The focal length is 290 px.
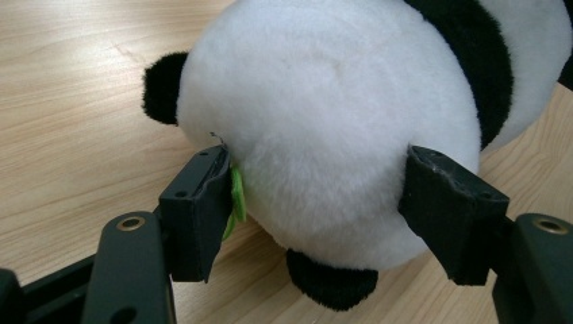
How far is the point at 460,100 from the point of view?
0.107 metres

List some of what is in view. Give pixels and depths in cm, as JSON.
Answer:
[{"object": "small green tag", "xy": [235, 196], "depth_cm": 9.3}]

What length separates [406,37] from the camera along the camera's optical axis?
0.110m

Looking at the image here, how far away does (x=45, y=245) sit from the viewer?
130 mm

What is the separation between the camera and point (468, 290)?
0.561ft

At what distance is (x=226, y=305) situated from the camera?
13.4 centimetres

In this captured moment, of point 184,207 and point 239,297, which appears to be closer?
point 184,207

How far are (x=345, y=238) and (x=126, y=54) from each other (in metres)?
0.212

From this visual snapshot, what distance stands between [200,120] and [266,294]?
0.301 feet

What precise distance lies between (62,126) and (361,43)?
17.1 cm

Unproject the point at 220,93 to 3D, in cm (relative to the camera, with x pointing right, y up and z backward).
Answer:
(-2.1, 2.3, -9.8)

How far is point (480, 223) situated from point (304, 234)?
0.058 metres

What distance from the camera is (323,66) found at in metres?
0.103

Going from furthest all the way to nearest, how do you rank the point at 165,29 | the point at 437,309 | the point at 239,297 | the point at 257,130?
1. the point at 165,29
2. the point at 437,309
3. the point at 239,297
4. the point at 257,130

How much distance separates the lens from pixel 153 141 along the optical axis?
17.9 cm

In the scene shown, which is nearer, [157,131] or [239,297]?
[239,297]

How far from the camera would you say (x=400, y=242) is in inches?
4.40

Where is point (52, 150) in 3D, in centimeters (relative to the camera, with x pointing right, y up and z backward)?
(-12.7, 0.6, -15.8)
